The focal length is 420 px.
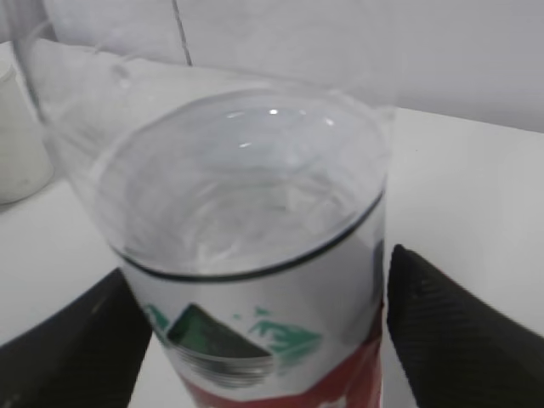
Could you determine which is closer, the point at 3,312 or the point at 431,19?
the point at 3,312

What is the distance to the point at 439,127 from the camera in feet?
1.042

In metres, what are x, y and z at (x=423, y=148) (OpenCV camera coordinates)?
(0.107, -0.029, 0.299)

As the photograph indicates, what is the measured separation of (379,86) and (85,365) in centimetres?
33.7

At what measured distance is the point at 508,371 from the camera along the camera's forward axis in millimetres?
64

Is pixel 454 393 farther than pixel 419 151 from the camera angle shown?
No

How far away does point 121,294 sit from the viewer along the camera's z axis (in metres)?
0.098

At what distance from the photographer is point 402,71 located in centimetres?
34.9

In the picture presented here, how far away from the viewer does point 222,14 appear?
42.4 cm

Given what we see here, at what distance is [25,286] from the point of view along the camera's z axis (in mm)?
245

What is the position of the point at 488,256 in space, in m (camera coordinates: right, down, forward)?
(0.110, 0.035, 0.216)

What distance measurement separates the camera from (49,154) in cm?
36.9

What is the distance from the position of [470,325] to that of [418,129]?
0.261m

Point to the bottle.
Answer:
[256, 256]

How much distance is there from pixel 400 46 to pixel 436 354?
0.971 ft

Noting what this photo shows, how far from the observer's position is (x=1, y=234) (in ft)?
0.942

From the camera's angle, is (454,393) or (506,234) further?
(506,234)
